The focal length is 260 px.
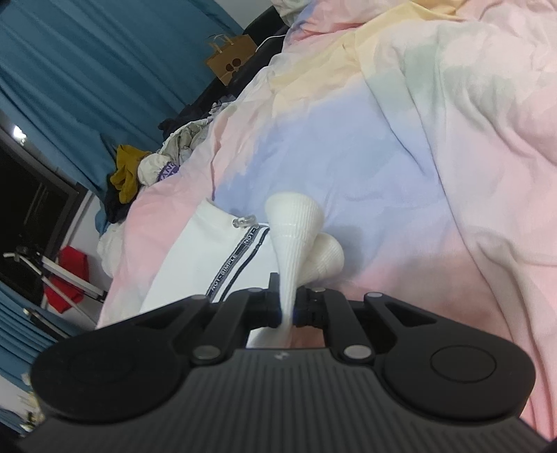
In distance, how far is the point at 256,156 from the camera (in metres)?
0.354

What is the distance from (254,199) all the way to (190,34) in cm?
170.4

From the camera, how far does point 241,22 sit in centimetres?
147.1

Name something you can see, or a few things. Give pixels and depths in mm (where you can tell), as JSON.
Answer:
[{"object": "paper bag", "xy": [229, 56], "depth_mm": 1270}, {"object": "clear cord stopper", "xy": [243, 221]}, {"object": "trousers", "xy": [195, 264]}]

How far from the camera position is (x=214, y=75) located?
4.992 ft

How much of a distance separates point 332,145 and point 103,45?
1.712 m

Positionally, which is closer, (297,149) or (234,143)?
(297,149)

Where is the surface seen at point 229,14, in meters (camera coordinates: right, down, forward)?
(-0.393, -1.482, 1.422)

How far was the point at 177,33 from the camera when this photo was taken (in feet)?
4.250

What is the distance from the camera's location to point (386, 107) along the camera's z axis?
243 millimetres

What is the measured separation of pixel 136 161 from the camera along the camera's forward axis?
1.013 m

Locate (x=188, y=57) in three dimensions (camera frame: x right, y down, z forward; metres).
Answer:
(-0.631, -1.059, 1.391)

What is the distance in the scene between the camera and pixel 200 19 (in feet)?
4.438

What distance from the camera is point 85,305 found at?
1246 millimetres

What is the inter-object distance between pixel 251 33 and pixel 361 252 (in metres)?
1.548

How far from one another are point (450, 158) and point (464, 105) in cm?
5.5

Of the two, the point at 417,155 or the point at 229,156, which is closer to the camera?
the point at 417,155

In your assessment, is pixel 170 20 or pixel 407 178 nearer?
pixel 407 178
